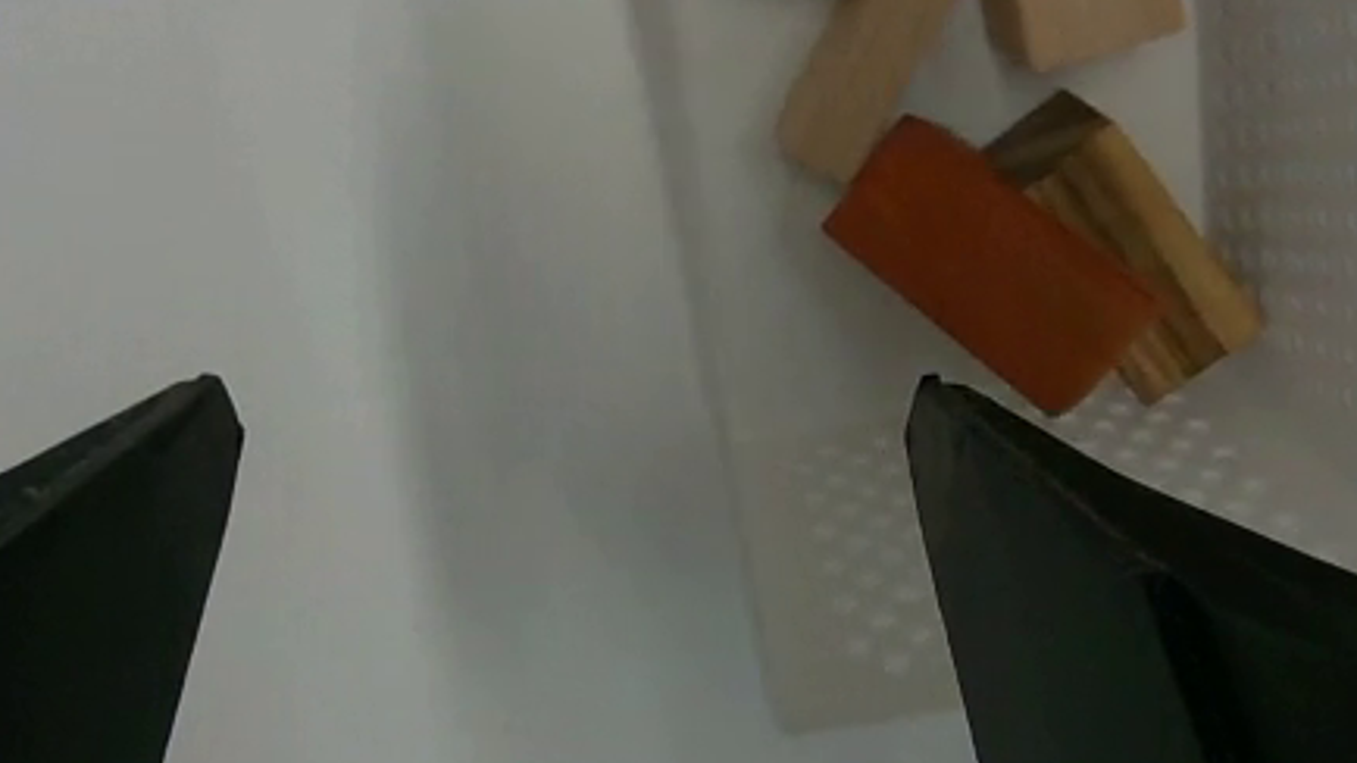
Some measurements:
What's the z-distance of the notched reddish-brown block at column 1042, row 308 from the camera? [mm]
About 237 mm.

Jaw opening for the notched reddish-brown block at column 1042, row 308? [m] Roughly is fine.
About 0.03 m.

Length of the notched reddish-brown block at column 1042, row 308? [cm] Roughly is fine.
It's about 6 cm long.

